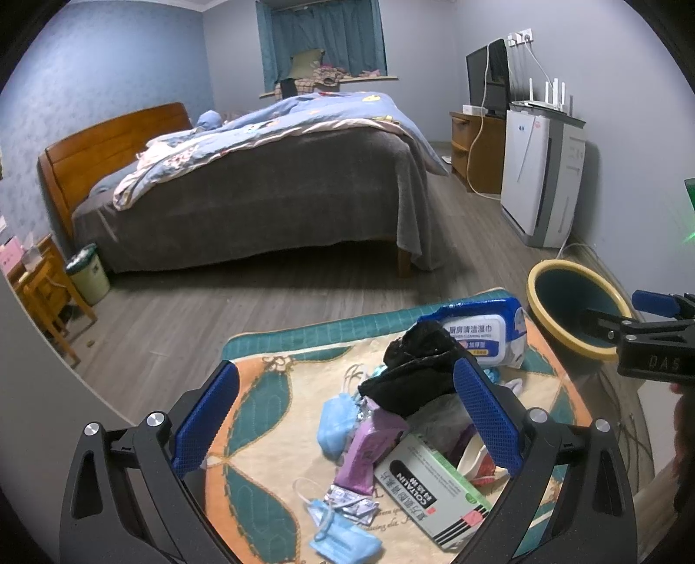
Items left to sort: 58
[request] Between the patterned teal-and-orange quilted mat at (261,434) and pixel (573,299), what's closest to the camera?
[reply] The patterned teal-and-orange quilted mat at (261,434).
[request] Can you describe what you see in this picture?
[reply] A bedroom with a wooden bed, a TV and a white appliance by the wall, and in front of your gripper a patterned cloth surface covered with face masks, wrappers, a box and a pack of wipes.
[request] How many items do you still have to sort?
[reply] 58 items
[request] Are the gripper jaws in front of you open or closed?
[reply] Open
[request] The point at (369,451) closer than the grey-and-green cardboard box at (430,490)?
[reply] Nope.
